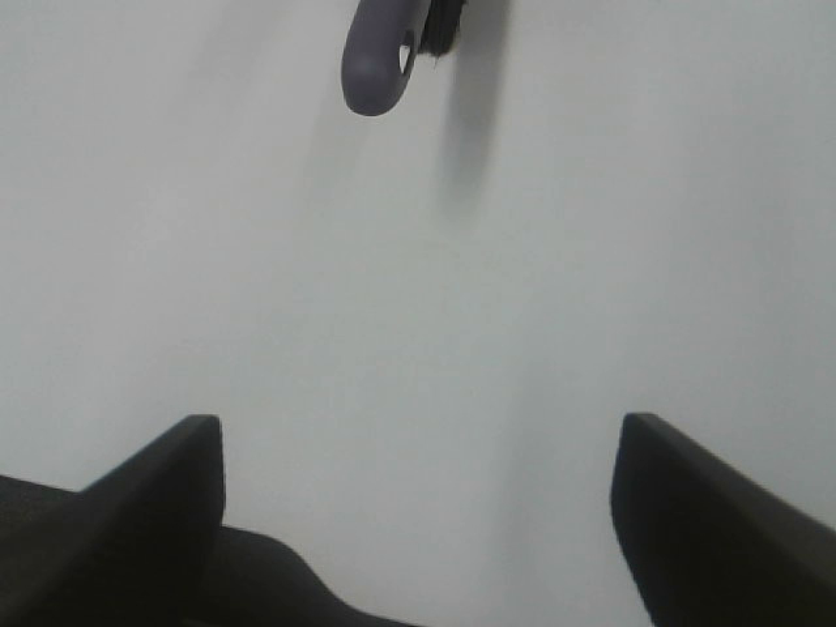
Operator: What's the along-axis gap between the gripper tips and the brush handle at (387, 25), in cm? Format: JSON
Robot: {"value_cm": 19.2}
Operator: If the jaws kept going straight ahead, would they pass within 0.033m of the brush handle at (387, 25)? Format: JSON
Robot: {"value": false}
